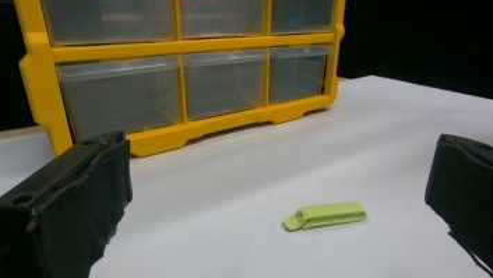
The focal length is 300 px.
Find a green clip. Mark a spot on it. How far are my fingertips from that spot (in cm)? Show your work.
Where the fingertips would meet: at (277, 150), depth ≈ 11.2 cm
Green clip: at (326, 215), depth ≈ 22.5 cm
Ahead = object depth − fingertip depth = 22.5 − 11.2 = 11.3 cm
Right of the fingertips ≈ 4.7 cm
Down from the fingertips ≈ 5.6 cm
Straight-line distance = √(ahead² + right² + down²) = √(11.3² + 4.7² + 5.6²) = 13.5 cm
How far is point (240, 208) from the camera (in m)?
0.249
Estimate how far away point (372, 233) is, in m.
0.223
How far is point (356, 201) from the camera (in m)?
0.260
